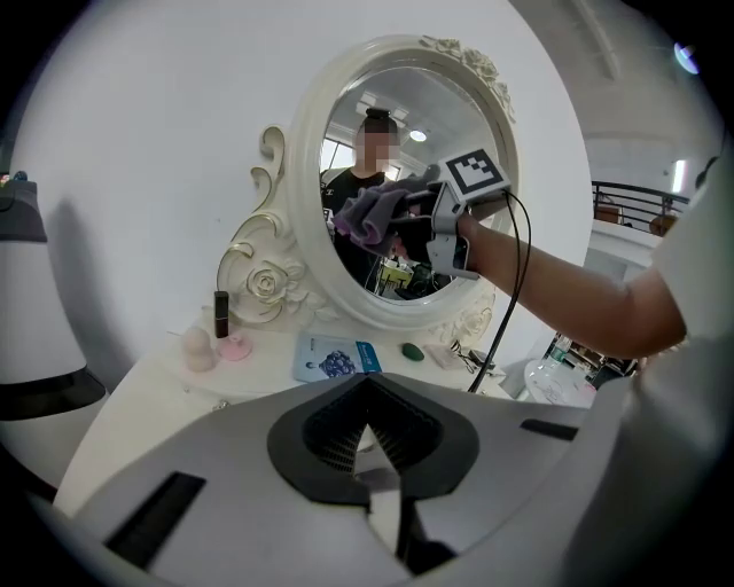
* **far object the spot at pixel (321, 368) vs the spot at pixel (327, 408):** spot at pixel (321, 368)
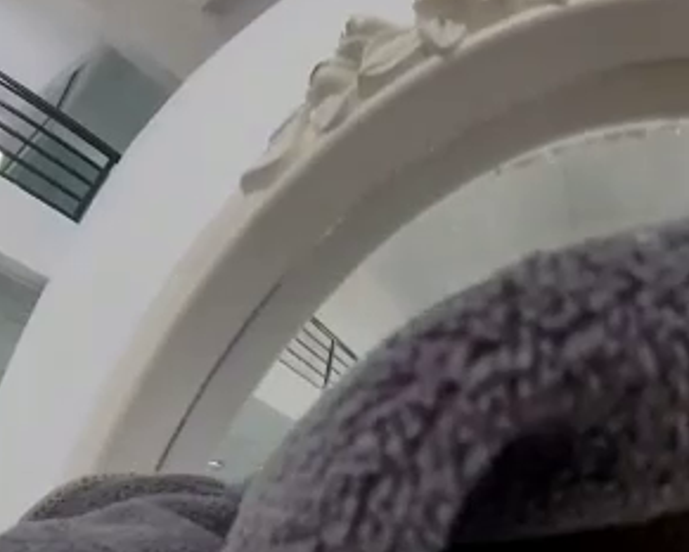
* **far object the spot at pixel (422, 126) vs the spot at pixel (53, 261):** spot at pixel (53, 261)
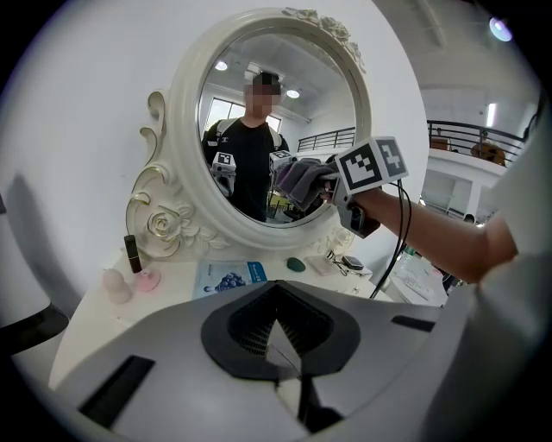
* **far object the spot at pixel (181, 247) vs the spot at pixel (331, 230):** spot at pixel (331, 230)
